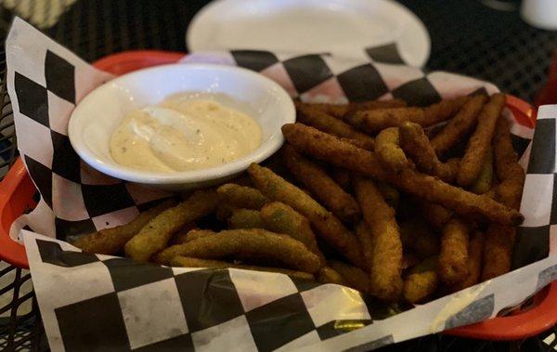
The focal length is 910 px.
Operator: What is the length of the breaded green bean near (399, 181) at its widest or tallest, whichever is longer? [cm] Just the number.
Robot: 10.0
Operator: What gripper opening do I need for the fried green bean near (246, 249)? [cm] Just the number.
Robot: 1.3
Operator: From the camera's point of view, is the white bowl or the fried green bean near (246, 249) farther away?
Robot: white bowl
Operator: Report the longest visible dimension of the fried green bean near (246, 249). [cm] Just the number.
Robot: 6.1
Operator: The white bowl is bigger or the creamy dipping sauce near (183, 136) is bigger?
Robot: white bowl
